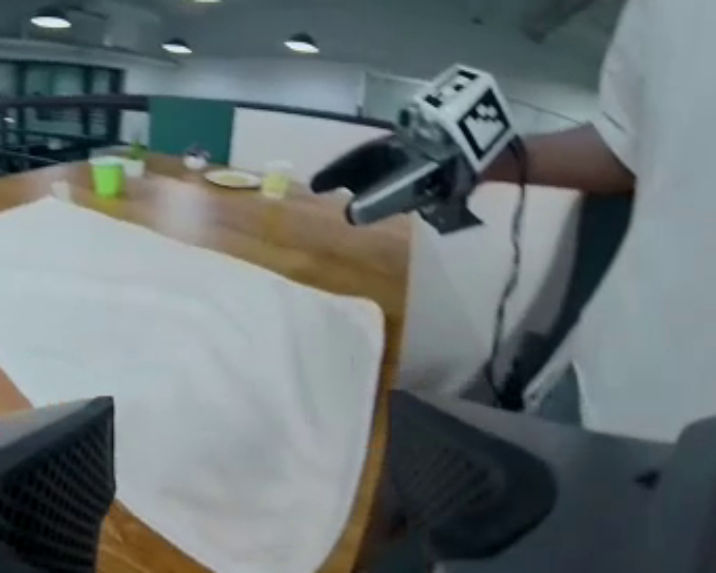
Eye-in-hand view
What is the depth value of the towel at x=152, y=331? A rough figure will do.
10in
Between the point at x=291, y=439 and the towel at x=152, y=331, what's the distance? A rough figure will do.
7in
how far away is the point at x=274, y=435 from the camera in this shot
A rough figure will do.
9in
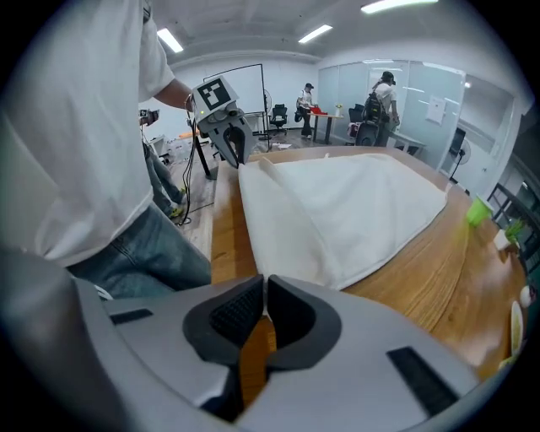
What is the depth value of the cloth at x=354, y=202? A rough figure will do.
7in
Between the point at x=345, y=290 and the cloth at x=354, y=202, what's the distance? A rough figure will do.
6in
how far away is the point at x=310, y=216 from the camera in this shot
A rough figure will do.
7in
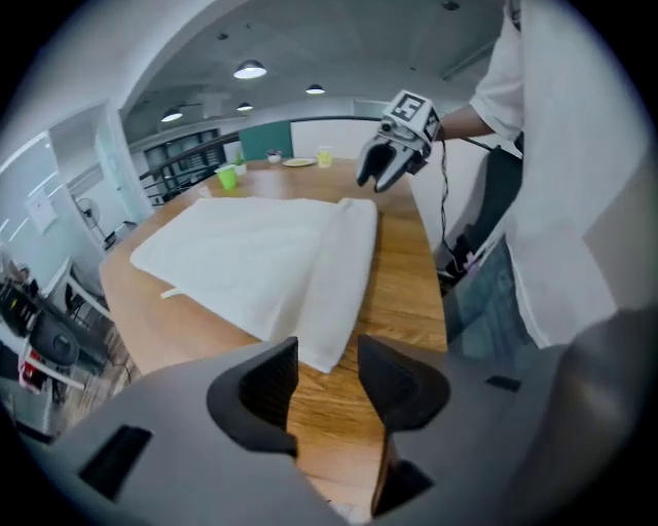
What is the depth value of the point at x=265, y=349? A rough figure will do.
3in
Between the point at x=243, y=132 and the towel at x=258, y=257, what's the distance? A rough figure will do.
45in
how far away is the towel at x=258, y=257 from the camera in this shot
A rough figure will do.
9in
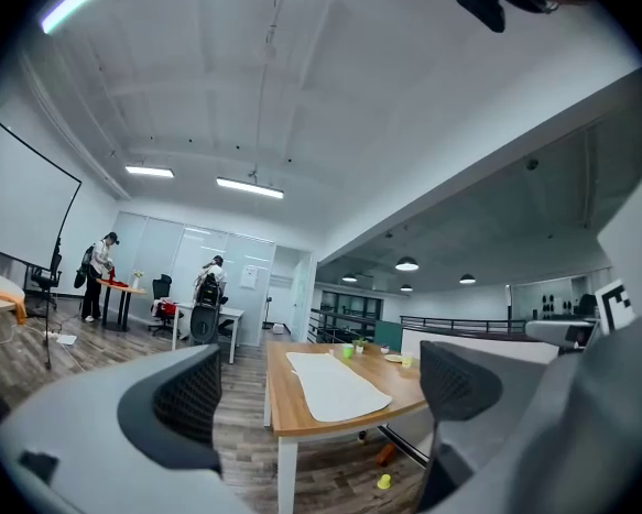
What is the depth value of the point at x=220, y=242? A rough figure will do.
141in
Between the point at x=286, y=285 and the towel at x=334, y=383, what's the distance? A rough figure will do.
218in
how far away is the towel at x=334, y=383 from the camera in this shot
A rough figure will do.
24in
